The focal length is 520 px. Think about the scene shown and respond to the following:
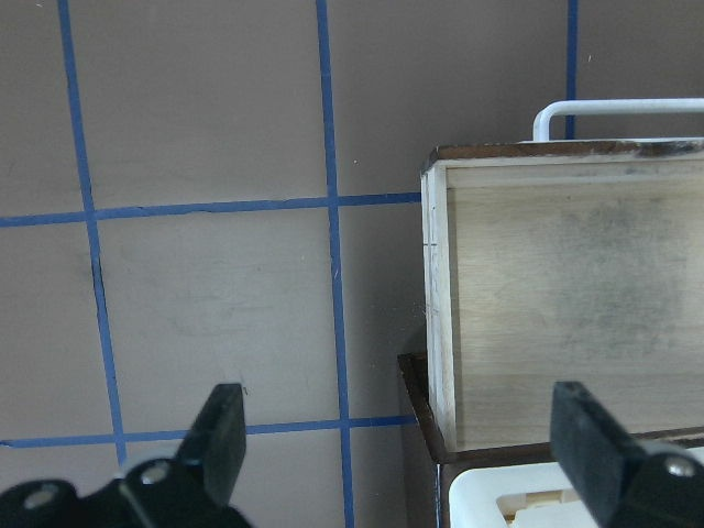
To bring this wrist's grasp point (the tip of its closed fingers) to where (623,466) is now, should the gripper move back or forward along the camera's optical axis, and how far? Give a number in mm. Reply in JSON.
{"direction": "back", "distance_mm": 54}

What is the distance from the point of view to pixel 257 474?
0.553 metres

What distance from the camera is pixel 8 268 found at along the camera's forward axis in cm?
51.0

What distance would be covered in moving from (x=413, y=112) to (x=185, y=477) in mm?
453

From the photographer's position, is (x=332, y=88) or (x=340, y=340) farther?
(x=340, y=340)

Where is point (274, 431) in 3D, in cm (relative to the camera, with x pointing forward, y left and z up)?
(54.7, 9.2, -18.0)

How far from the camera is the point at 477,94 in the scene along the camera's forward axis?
50.2cm

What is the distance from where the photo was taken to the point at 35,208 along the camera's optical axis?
50.2 centimetres

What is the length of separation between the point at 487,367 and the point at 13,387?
0.477 metres

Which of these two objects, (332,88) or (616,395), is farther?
(332,88)

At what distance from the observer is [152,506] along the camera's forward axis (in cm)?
8.8

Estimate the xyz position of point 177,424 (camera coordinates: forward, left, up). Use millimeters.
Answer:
(541, 193, -170)

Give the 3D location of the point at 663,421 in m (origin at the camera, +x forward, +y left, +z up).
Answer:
(0.420, -0.248, -0.130)

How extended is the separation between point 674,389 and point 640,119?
0.265 metres

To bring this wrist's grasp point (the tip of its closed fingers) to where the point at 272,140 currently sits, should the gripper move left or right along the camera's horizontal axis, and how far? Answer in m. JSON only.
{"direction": "left", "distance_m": 0.098}

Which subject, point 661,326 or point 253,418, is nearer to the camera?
point 661,326

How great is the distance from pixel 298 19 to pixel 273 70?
5.3 cm

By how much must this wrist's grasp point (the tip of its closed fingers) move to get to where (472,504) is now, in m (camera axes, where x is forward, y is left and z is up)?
(0.144, -0.054, -0.104)

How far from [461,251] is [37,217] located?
409 millimetres

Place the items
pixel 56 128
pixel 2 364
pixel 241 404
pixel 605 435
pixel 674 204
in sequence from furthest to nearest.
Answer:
pixel 2 364
pixel 56 128
pixel 674 204
pixel 241 404
pixel 605 435

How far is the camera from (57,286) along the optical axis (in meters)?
0.514

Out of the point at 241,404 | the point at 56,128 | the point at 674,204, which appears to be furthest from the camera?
the point at 56,128

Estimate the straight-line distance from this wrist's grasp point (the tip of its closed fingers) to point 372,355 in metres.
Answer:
0.383

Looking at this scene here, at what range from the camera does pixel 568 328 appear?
41.5cm

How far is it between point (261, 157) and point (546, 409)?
344mm

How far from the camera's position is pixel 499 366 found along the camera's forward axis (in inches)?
16.28

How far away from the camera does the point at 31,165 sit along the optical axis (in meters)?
0.496
